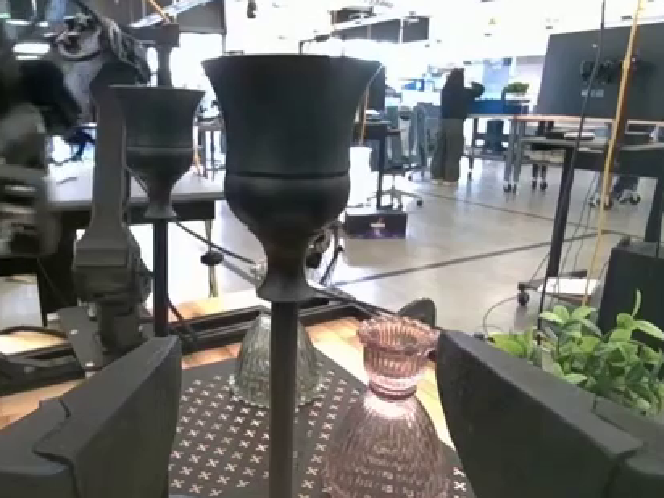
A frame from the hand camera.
Give me the in-plane correction for aiming the gripper at the black stemmed holder at column 289, row 97. Measure in cm. Roughly is fine. Answer in JSON. Count right and up as positive.
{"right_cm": -1, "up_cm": 5}

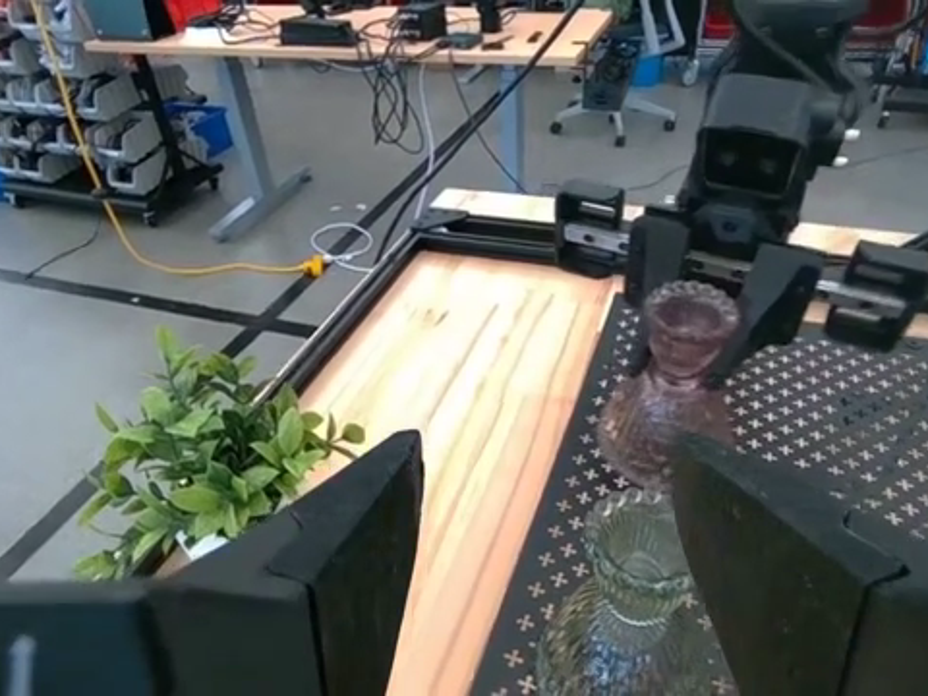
Give me the in-plane correction for aiming the gripper at the leafy potted plant. Measure in cm. Roughly is fine. Answer in JSON. Positive means right and up.
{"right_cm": -18, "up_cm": -13}

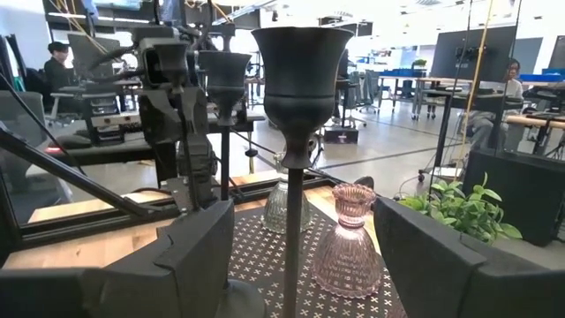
Give me the in-plane correction for aiming the gripper at the black stemmed holder at column 301, row 62. Measure in cm. Roughly is fine. Answer in JSON. Count right and up as positive.
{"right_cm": 0, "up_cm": 5}

